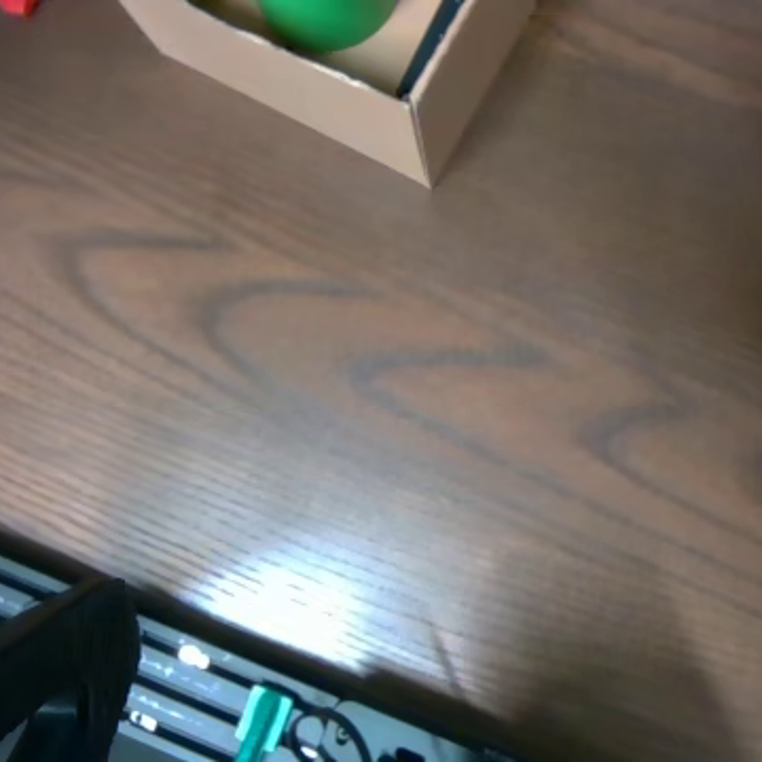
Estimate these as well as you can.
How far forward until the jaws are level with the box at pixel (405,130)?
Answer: about 28.7 cm
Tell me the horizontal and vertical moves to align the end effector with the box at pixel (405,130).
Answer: 2.8 cm left, then 4.2 cm up
